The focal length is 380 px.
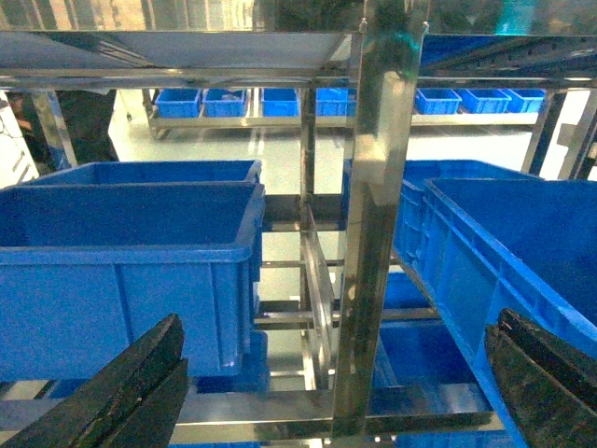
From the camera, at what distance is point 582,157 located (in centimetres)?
102.4

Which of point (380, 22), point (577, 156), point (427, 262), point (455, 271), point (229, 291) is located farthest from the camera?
point (577, 156)

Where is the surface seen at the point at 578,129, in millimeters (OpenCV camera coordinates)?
(737, -288, 1018)

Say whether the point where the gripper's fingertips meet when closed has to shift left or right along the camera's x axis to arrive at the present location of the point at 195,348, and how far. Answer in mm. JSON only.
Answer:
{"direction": "left", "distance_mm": 139}

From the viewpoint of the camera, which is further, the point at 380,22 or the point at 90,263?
the point at 90,263

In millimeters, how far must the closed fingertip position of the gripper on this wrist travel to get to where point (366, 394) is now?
329

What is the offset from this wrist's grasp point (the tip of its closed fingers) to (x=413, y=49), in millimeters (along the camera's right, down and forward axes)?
(53, -130, 117)

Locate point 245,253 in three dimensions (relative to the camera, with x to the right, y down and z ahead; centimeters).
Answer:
(-6.4, 2.0, 39.0)

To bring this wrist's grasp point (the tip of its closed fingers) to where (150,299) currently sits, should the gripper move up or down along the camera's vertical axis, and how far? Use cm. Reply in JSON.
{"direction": "down", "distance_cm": 4.7}

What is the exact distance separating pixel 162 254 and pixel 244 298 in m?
0.117

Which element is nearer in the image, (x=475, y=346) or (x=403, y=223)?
(x=475, y=346)

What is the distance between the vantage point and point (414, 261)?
683mm

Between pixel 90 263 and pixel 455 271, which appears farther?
pixel 455 271

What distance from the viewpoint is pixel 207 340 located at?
1.425 ft

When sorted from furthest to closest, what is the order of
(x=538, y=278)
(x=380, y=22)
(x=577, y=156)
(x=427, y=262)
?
(x=577, y=156)
(x=427, y=262)
(x=538, y=278)
(x=380, y=22)

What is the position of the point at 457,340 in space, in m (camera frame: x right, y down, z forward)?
(0.196, 0.138, 0.493)

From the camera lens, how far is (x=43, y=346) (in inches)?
16.80

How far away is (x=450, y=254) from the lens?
534 mm

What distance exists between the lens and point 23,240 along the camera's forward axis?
2.269ft

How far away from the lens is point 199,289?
40.3 centimetres

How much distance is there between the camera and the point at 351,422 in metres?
0.417

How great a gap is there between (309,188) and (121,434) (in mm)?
1019

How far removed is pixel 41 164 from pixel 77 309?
1.011 meters

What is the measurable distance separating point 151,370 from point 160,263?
324mm

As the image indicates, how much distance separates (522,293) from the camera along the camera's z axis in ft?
1.167

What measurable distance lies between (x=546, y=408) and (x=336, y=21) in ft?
0.752

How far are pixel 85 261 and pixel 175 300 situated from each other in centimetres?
9.6
